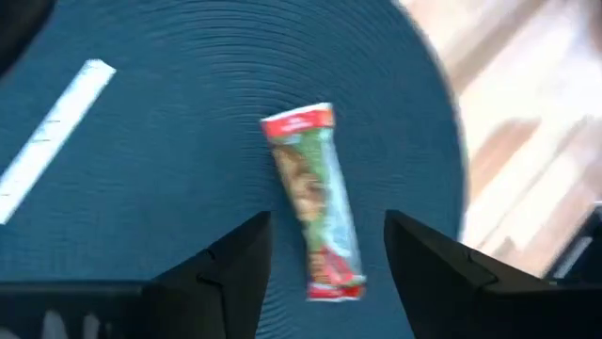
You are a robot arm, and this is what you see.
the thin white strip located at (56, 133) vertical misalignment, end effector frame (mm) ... 21 up
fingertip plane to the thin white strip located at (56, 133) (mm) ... 56
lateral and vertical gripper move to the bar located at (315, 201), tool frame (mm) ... 3 left, then 27 down
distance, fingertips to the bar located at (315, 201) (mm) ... 81
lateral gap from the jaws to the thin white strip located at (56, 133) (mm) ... 138 left
